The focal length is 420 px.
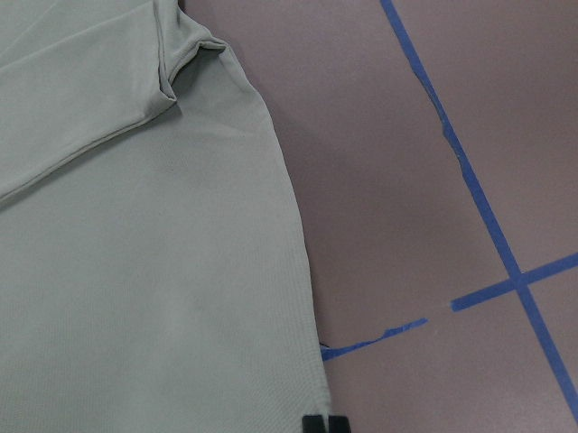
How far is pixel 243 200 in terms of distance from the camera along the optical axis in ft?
1.302

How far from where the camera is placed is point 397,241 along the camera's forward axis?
370 millimetres

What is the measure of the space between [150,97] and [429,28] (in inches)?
10.93

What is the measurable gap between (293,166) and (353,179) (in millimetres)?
57

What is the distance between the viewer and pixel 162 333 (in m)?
0.378

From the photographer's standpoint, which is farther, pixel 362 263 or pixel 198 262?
pixel 198 262

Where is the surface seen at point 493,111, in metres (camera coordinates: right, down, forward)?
(0.178, -0.091, 0.365)

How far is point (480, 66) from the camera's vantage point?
14.58 inches

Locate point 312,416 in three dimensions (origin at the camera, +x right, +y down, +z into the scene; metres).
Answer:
(0.009, 0.078, 0.162)

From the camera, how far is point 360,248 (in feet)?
1.230

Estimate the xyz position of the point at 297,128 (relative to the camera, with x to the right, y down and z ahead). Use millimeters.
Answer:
(7, -82, 396)

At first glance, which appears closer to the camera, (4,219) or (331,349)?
(331,349)

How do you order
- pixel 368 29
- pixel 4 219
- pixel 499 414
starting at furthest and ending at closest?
pixel 4 219 > pixel 368 29 > pixel 499 414

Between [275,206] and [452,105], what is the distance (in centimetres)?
18.3

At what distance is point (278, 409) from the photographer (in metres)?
0.292

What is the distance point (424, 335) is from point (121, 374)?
0.281m

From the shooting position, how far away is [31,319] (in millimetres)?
420

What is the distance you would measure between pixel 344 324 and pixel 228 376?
0.356ft

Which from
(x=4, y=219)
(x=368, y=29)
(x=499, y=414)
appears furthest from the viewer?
(x=4, y=219)

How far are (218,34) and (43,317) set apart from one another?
0.333 meters

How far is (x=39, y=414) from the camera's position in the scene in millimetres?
407

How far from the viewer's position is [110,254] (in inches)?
16.31

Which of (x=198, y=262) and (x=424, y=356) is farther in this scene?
(x=198, y=262)
